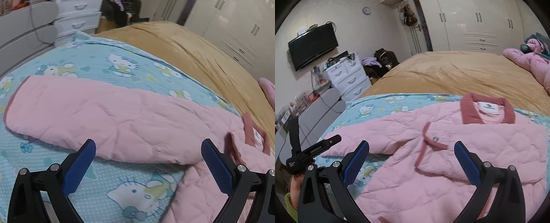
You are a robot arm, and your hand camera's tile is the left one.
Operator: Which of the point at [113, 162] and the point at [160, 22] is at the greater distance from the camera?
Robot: The point at [160, 22]
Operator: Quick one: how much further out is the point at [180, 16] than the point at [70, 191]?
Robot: 184.6 cm
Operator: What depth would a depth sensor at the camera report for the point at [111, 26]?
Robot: 119.8 cm
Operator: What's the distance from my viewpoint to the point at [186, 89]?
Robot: 40.8 cm
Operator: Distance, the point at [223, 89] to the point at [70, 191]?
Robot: 64.0 cm
